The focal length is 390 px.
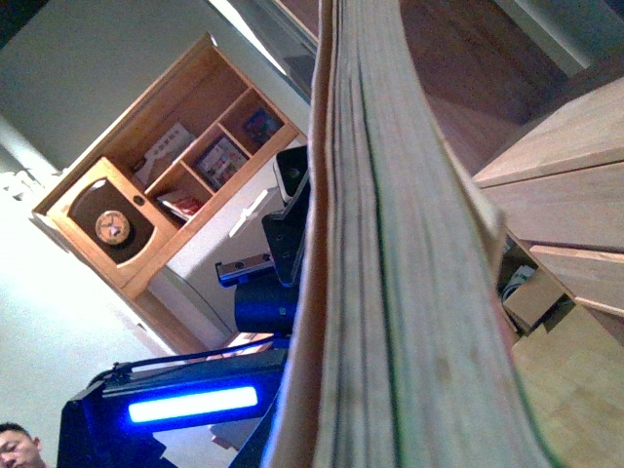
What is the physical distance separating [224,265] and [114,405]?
0.185 m

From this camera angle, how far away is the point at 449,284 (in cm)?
6.0

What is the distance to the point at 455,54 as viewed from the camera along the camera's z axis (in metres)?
0.747

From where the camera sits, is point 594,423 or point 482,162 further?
point 594,423

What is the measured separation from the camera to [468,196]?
6.3 centimetres

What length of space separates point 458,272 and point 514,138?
770 mm

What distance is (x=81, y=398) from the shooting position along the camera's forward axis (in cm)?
34.5

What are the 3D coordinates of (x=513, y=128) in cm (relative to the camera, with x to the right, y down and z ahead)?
(39.3, -21.4, 75.1)

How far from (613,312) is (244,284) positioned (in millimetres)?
691

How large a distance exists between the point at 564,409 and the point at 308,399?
1.442 meters

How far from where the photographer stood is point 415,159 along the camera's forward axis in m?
0.066

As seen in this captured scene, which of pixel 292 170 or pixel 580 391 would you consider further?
pixel 580 391

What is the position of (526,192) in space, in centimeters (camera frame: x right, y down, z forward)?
(32.6, -6.9, 58.7)

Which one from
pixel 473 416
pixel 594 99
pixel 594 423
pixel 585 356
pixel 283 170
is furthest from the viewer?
pixel 585 356

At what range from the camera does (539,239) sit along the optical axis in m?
0.680

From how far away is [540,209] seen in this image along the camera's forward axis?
590mm

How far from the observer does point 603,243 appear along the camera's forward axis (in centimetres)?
52.9
